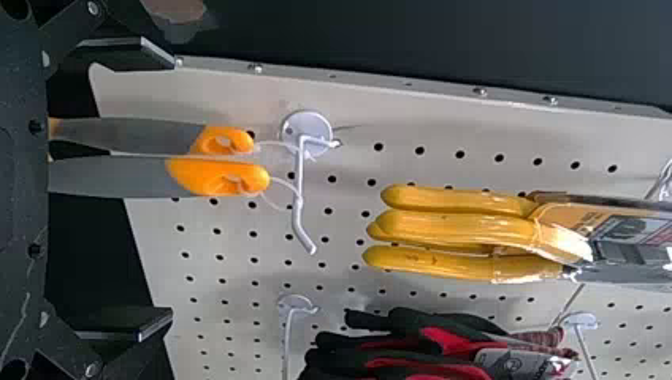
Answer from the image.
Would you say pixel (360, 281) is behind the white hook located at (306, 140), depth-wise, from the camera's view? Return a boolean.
true

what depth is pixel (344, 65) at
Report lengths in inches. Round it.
I'd say 10 in.

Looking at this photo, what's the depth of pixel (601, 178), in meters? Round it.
0.25 m, roughly.

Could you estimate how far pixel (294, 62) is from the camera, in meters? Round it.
Looks like 0.24 m.

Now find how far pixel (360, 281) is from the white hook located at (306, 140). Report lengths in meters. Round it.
roughly 0.15 m

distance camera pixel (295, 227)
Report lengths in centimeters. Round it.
Approximately 16 cm.

